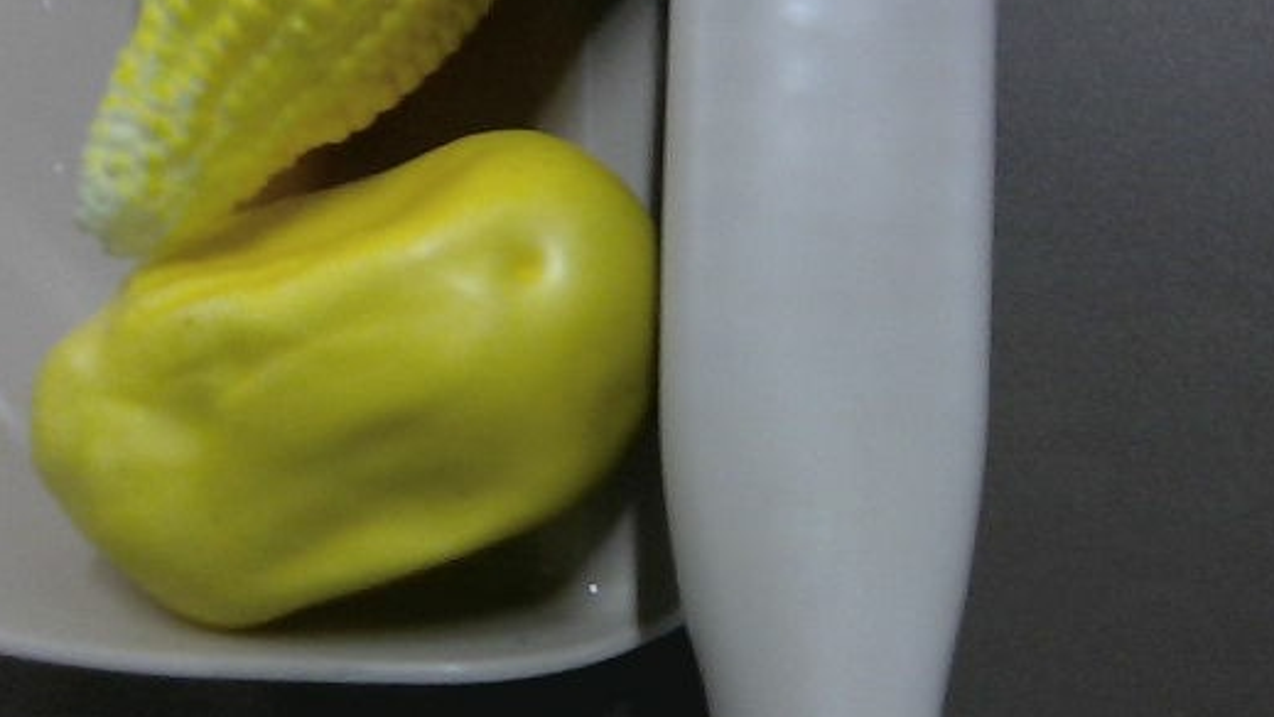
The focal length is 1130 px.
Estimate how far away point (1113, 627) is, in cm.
18.5
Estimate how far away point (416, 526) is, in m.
0.155
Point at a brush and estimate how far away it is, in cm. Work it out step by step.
Location: (823, 340)
Opposite edges: (663, 311), (990, 316)
Size in pixels = √((990 − 663)² + (316 − 311)²) = 327 px
Physical size ≈ 3.8 cm
Depth = focal length × physical size / size in pixels = 1130 × 3.8 / 327 = 13.1 cm
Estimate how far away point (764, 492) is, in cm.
12.4
